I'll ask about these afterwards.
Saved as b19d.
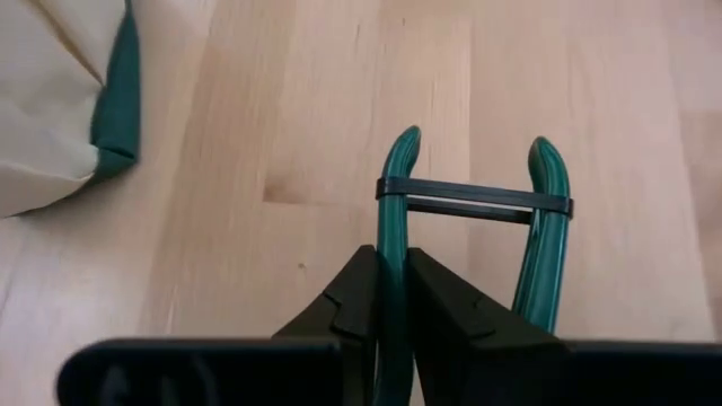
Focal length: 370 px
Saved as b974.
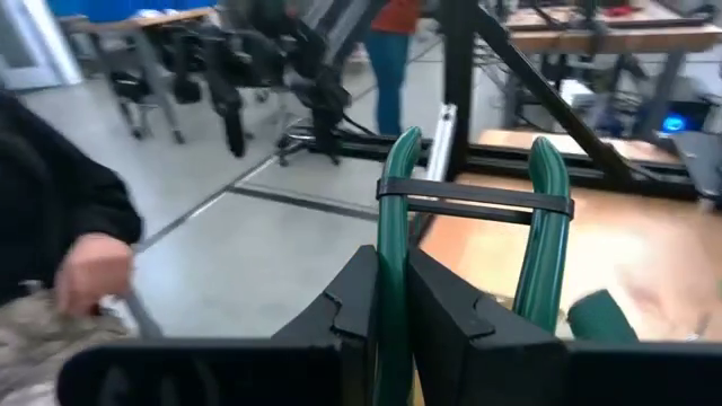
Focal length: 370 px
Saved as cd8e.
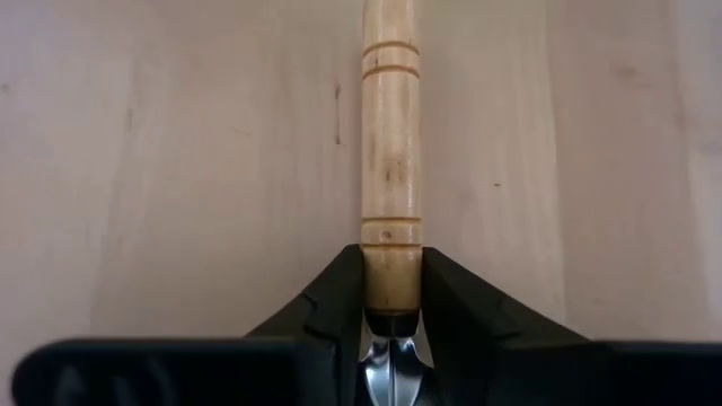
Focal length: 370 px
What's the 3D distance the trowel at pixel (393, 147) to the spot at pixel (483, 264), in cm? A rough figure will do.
Roughly 4 cm.
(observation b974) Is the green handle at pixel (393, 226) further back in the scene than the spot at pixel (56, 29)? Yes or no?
No.
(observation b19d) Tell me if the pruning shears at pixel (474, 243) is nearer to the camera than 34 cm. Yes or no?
Yes.
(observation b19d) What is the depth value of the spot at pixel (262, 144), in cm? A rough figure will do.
18 cm.
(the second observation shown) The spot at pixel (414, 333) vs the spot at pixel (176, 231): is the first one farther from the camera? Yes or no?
No.
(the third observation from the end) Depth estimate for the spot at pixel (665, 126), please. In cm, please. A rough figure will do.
Depth: 16 cm.
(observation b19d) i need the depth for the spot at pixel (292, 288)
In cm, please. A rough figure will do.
The spot at pixel (292, 288) sits about 16 cm away.
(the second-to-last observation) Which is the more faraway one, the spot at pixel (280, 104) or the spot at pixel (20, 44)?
The spot at pixel (20, 44) is the farther one.
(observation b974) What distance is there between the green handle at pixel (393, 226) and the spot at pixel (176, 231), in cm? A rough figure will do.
Close to 220 cm.
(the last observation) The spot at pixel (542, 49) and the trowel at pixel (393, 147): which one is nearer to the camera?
The trowel at pixel (393, 147) is closest.
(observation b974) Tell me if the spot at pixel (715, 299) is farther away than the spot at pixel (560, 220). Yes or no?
Yes.
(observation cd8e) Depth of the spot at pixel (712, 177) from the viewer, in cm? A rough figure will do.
I'd estimate 11 cm.
